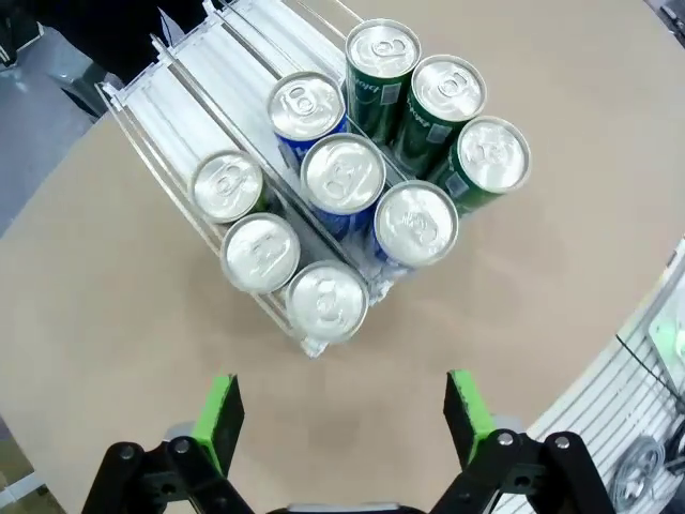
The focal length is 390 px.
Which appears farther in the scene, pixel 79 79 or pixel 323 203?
pixel 79 79

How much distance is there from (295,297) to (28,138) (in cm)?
190.9

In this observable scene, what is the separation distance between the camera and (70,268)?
37.1cm

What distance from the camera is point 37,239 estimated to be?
1.226ft

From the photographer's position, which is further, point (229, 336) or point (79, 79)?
point (79, 79)

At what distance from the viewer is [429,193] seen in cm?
22.8

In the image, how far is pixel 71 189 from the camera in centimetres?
37.7

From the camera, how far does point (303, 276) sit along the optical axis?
243 millimetres

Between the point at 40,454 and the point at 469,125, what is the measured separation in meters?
0.621

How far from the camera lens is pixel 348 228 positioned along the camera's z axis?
0.956ft

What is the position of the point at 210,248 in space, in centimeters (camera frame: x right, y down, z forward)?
(-13.4, -1.0, 37.0)

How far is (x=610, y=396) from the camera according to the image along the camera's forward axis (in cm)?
48.8

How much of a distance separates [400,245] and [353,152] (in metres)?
0.064

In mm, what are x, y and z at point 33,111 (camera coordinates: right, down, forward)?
(-1505, -712, 1323)

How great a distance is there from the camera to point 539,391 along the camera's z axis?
361 millimetres

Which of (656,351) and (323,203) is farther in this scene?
(656,351)

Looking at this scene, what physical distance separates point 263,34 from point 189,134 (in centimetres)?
14.2
